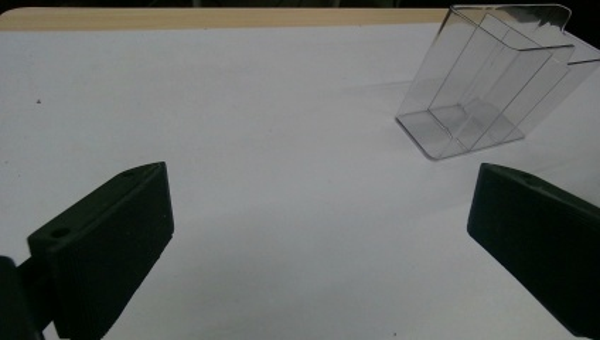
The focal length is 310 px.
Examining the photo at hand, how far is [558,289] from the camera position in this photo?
0.070 meters

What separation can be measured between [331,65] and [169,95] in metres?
0.170

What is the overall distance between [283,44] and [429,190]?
0.735ft

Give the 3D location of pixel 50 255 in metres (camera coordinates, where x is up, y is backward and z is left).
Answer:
(-0.015, -0.052, 0.043)

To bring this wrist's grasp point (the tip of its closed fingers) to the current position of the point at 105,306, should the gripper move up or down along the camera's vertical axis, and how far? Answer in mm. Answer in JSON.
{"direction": "down", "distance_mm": 26}

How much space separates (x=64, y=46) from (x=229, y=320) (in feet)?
0.960

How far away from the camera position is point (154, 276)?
16.7cm

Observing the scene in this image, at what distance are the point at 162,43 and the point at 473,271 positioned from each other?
0.339 metres

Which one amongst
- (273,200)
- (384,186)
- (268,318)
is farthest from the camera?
(384,186)

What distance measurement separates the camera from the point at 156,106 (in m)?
0.250

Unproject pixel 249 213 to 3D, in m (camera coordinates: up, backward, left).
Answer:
(-0.028, -0.202, 0.033)

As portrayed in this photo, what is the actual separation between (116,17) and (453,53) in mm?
366

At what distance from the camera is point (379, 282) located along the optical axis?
0.608ft

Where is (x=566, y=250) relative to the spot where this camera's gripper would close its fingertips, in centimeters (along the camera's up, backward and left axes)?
(-1.6, 4.4, -5.0)

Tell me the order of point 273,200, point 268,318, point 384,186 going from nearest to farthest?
point 268,318 → point 273,200 → point 384,186

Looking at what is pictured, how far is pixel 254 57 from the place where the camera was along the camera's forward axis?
0.320 metres

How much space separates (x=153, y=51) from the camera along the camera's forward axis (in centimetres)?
29.8

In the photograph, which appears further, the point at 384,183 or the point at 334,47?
the point at 334,47

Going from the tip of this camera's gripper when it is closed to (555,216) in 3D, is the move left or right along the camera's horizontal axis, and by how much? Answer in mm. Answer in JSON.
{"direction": "right", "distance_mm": 49}

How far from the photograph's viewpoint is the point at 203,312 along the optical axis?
0.524 ft

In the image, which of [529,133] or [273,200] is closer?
[273,200]

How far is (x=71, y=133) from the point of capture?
220mm

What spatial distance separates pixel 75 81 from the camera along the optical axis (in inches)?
10.04

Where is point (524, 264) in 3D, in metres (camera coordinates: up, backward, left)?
(-0.024, -0.078, -0.057)

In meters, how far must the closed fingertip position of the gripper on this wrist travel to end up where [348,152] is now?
0.145

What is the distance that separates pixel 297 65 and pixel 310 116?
80 mm
